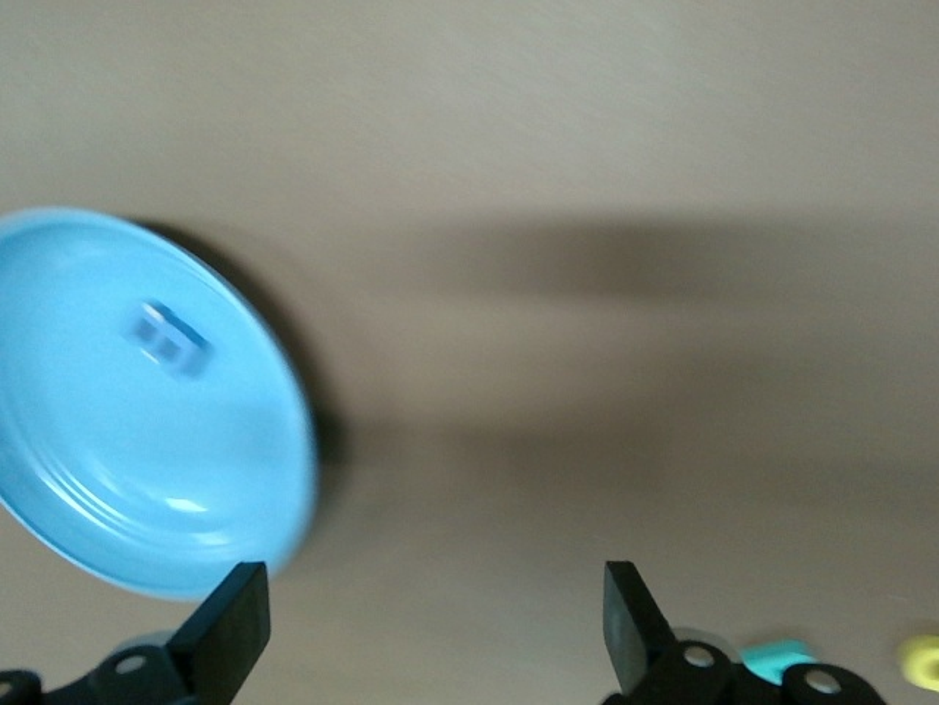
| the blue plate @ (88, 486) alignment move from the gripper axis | 20.0cm to the left, 2.0cm down |
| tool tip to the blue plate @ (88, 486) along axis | 14.2cm |
